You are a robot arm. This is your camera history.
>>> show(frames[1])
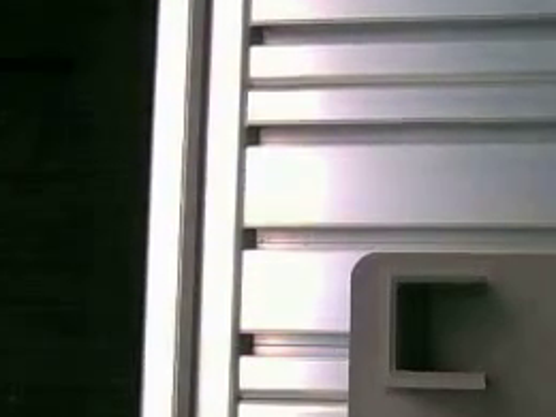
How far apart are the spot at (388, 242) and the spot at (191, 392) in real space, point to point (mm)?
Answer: Approx. 97 mm
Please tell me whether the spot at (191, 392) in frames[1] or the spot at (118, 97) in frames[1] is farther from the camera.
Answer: The spot at (118, 97) in frames[1]
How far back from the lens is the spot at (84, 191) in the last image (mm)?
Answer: Approx. 1323 mm
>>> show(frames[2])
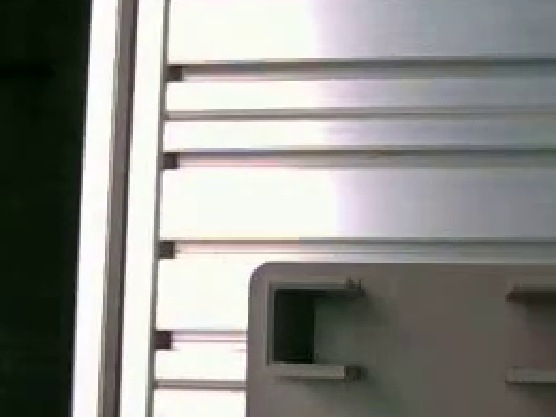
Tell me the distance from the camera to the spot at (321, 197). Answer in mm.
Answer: Approx. 381 mm
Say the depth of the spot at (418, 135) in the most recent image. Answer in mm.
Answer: Approx. 375 mm
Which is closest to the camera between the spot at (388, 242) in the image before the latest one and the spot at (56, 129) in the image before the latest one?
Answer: The spot at (388, 242) in the image before the latest one
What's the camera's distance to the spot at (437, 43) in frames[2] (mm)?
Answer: Approx. 379 mm
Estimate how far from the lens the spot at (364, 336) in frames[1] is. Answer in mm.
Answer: Approx. 303 mm
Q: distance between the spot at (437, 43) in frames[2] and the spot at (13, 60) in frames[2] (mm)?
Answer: Approx. 1172 mm
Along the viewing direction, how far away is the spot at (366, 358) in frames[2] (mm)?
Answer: Approx. 345 mm
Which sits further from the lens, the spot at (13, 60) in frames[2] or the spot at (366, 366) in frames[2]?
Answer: The spot at (13, 60) in frames[2]
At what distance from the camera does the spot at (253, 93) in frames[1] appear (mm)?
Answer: Approx. 351 mm
